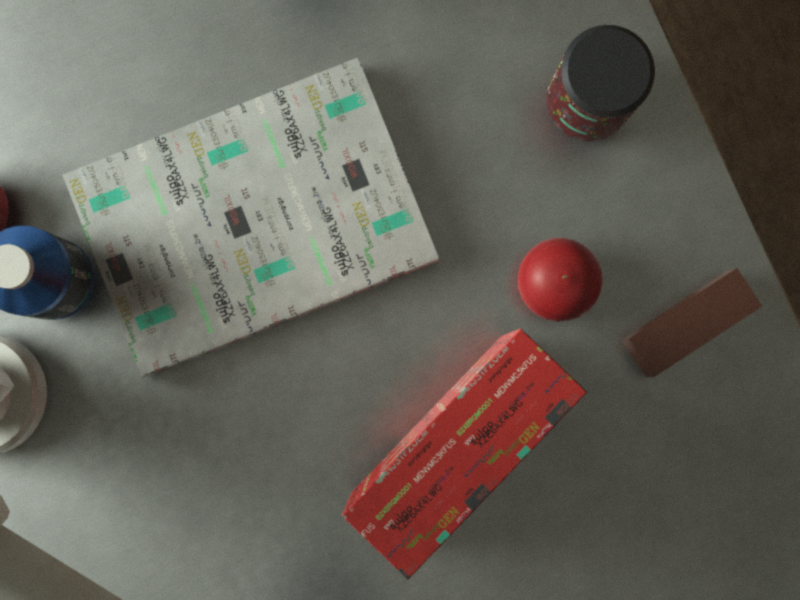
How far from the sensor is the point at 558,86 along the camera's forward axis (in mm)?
1136

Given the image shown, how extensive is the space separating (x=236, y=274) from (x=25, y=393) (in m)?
0.18

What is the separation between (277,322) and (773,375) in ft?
1.26

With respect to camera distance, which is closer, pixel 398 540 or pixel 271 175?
pixel 398 540

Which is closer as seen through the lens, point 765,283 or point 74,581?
point 74,581

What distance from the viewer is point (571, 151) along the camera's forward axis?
1.23 meters

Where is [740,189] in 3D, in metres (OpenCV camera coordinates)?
(0.438, -0.142, 2.027)

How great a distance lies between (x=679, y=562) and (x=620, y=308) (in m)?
0.20

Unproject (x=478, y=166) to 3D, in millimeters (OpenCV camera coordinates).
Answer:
(61, -104, 1226)

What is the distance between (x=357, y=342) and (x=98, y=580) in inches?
10.63

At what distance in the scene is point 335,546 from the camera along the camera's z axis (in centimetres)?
121.2

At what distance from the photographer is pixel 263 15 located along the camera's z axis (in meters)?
1.23

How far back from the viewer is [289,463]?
1215mm

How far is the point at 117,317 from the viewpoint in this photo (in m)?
1.22

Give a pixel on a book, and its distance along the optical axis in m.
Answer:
[250, 218], 1.194 m

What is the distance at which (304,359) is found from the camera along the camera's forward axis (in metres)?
1.22

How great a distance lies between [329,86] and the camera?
1199 mm

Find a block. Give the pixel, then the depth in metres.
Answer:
[691,323], 1.179 metres

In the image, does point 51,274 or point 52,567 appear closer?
point 52,567
